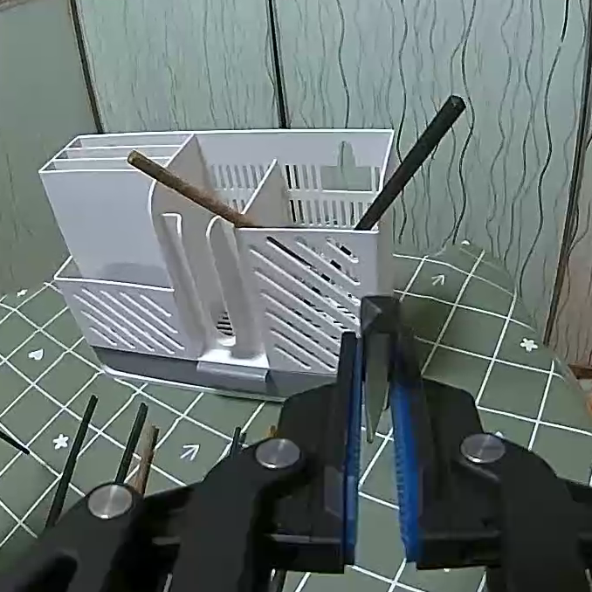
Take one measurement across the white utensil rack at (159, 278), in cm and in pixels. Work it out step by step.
True size ≈ 17.7 cm
Edge pixels: (216, 131), (216, 382)
Size in pixels = 382 - 131 = 251 px
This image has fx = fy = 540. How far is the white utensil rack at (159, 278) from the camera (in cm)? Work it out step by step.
Depth = focal length · true size / size in pixels = 540 · 17.7 / 251 = 38.1 cm
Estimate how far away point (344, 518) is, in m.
0.070
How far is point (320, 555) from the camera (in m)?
0.066
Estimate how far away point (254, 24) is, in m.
0.758
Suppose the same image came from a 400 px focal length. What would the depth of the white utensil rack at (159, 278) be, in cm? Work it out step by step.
Depth = focal length · true size / size in pixels = 400 · 17.7 / 251 = 28.2 cm
